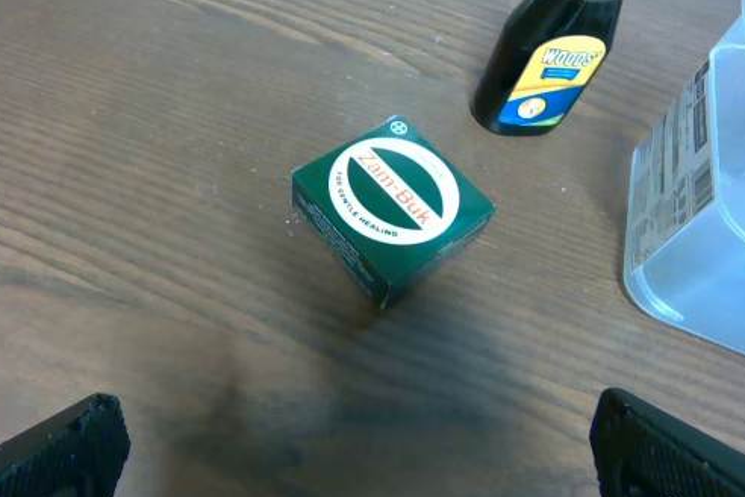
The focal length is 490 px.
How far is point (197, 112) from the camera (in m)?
0.25
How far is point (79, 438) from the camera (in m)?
0.08
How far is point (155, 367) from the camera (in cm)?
18.5
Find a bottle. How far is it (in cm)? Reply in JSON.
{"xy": [553, 46], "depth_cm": 22.2}
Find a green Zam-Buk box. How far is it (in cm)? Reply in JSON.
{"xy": [392, 205], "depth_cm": 20.5}
